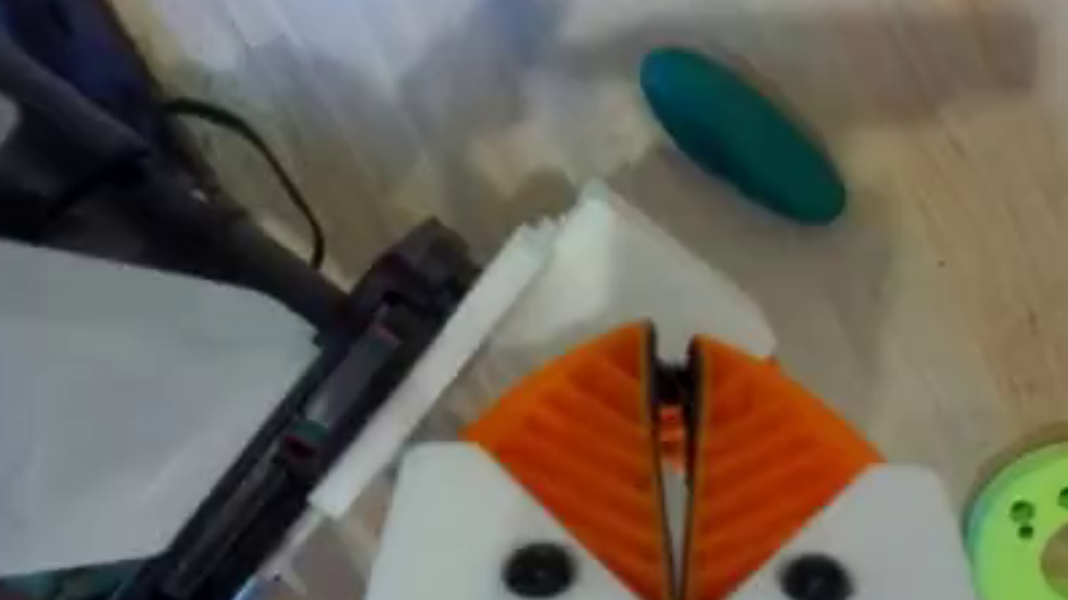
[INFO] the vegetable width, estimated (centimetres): 3.4
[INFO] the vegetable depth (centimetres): 34.6
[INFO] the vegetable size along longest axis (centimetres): 9.1
